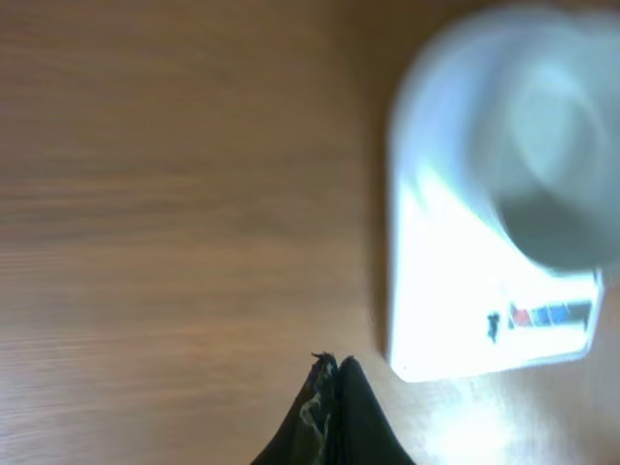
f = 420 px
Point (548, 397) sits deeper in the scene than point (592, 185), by 0.073 meters.
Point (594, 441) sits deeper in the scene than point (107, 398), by 0.072 meters.
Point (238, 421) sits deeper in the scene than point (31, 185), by 0.040 meters.
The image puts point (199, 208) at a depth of 0.248 meters.
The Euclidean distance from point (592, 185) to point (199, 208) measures 0.235 meters.
